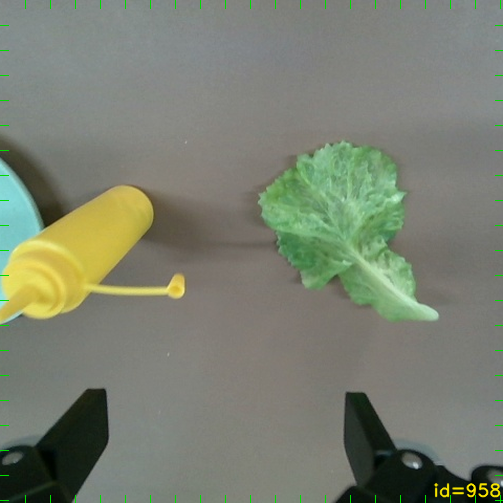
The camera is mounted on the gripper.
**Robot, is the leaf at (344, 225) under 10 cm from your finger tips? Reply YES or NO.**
NO.

